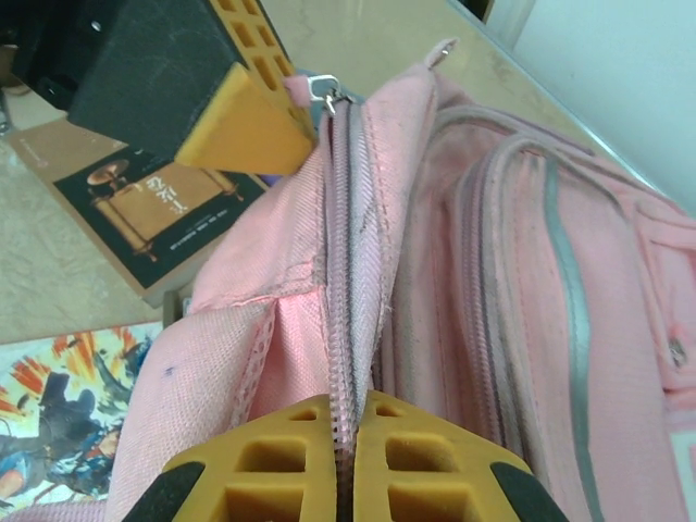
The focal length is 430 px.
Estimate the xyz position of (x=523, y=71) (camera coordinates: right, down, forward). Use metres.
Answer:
(0.220, -0.231, 0.526)

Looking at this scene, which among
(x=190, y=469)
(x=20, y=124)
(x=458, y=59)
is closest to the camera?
(x=190, y=469)

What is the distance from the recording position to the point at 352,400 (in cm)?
8.0

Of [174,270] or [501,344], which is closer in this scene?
[501,344]

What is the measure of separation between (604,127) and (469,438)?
58.4cm

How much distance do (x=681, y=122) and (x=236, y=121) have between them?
525 millimetres

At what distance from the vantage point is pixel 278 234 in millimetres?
126

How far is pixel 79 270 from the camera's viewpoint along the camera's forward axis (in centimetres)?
35.8

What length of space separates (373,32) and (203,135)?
0.49 metres

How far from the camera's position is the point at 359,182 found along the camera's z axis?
0.11 meters

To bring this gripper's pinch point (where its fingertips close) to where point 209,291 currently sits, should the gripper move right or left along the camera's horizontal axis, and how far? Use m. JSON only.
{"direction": "left", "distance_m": 0.041}

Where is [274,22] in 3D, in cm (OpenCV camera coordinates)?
(-8.9, -29.7, 53.4)

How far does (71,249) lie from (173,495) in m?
0.38

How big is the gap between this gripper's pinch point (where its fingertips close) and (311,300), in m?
0.03

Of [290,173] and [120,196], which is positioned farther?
[120,196]

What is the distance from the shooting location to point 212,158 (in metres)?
0.13

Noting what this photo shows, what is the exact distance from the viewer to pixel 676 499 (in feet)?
0.76

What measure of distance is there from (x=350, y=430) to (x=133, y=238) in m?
0.34

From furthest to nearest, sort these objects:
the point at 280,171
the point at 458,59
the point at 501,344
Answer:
1. the point at 458,59
2. the point at 501,344
3. the point at 280,171

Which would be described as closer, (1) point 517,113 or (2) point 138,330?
(2) point 138,330

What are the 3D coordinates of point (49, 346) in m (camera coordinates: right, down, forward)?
(-0.218, 0.065, 0.313)

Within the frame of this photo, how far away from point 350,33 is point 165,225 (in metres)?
0.35

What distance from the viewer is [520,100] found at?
0.50 m

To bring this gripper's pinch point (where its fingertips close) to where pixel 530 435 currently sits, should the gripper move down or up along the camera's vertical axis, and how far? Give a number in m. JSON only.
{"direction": "down", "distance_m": 0.035}

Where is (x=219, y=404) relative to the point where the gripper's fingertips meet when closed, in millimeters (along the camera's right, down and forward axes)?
(-30, -1, 4)

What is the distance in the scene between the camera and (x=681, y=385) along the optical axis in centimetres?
26.8

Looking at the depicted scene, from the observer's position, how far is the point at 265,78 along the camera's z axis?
0.436ft
